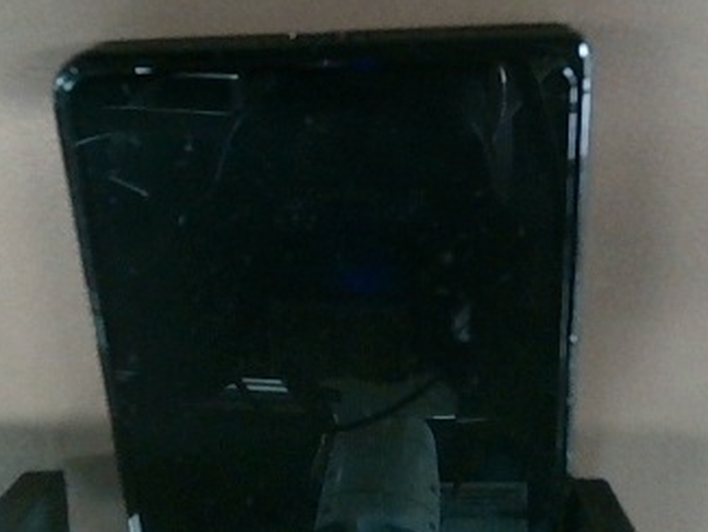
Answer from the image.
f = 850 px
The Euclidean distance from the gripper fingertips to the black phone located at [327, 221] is 7.3 cm.
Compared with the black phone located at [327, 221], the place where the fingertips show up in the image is lower.
